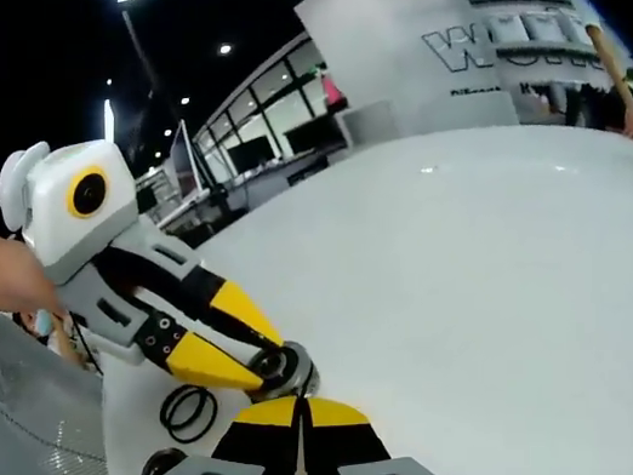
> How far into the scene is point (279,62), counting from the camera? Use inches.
Point (279,62) sits about 99.0 in away.
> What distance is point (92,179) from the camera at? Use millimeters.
That's 96 mm.
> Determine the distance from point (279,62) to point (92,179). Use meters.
roughly 3.193 m
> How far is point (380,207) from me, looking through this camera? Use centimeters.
I'd estimate 33.7 cm.
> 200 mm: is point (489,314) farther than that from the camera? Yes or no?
no
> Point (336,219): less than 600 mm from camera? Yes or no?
yes
